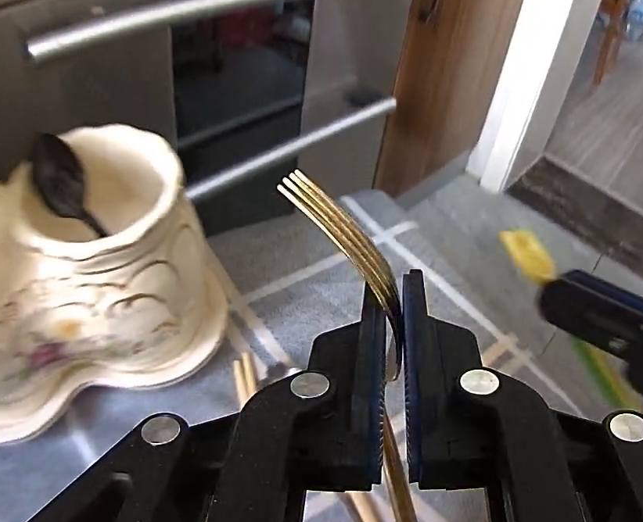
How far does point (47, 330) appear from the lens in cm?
18.1

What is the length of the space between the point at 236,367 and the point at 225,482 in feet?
0.695

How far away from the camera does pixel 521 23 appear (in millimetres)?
911

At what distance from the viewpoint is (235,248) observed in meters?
0.327

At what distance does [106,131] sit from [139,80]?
0.251 metres

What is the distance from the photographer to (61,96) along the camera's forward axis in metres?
0.369

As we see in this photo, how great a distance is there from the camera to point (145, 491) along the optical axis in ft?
0.198

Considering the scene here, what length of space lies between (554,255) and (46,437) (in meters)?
1.113

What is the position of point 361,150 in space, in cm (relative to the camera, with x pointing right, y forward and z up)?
(6.7, 79.3, 18.5)

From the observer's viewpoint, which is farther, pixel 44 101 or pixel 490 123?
pixel 490 123

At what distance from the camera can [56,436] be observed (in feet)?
0.736

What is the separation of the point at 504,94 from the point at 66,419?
1110mm

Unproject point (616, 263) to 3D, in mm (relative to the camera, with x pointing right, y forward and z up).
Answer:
(735, 1057, -33)

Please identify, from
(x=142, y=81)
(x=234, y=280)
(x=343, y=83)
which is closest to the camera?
(x=234, y=280)

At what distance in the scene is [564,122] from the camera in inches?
59.83

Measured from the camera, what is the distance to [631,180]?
1.321 meters

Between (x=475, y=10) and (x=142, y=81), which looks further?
(x=475, y=10)

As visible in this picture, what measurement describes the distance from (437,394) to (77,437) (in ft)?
0.734

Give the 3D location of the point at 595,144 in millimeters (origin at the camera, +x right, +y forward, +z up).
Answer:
(952, 1447, 384)

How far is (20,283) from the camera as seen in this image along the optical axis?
16.7 centimetres

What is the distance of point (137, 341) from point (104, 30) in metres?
0.256

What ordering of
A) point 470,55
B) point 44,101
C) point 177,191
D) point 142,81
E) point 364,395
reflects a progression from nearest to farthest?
point 364,395 → point 177,191 → point 44,101 → point 142,81 → point 470,55
